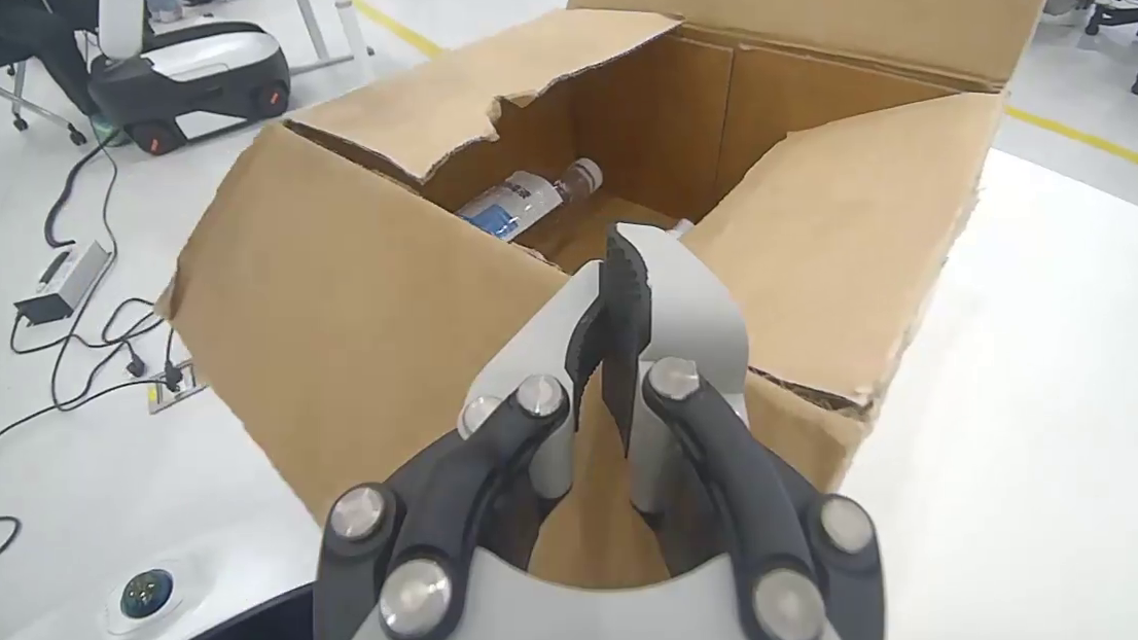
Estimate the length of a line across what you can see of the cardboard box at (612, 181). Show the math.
True span ≈ 34.6 cm
Endpoints: (210, 205), (982, 160)
Apparent span = √((982 - 210)² + (205 - 160)²) = 773 px
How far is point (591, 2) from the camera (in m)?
0.378
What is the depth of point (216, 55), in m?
1.909
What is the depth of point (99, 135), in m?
1.930
